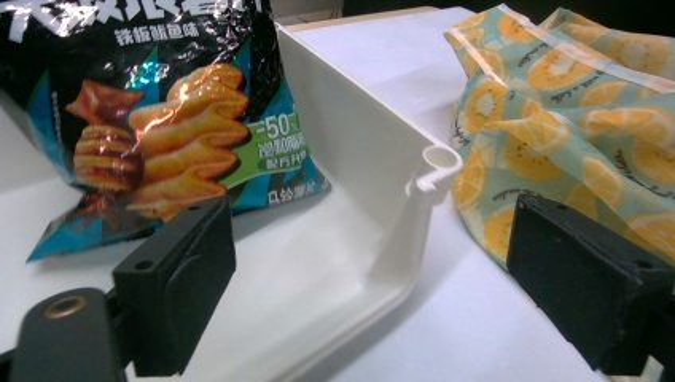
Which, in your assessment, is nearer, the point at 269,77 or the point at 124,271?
the point at 124,271

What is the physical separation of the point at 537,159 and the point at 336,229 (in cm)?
13.1

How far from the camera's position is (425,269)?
219 millimetres

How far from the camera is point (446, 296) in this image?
0.679ft

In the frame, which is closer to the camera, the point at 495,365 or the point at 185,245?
the point at 185,245

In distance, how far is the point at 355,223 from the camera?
0.768 feet

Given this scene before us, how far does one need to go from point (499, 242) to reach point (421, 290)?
6.4cm

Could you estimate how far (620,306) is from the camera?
0.207ft

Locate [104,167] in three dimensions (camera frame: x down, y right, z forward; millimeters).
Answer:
(-12, -115, 168)

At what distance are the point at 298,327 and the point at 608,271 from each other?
0.150 m

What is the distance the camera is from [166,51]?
170 millimetres

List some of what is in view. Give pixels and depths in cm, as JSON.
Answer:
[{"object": "tray wall", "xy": [358, 152], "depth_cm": 22.4}, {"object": "bag", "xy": [575, 104], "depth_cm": 22.0}]

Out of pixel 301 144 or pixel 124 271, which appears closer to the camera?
pixel 124 271

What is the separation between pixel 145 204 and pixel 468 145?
220 mm

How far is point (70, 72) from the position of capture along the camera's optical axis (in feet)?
0.518

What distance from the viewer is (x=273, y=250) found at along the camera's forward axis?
8.45 inches

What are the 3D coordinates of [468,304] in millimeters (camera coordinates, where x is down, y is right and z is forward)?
(68, 78, 205)

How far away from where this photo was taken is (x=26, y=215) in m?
0.212
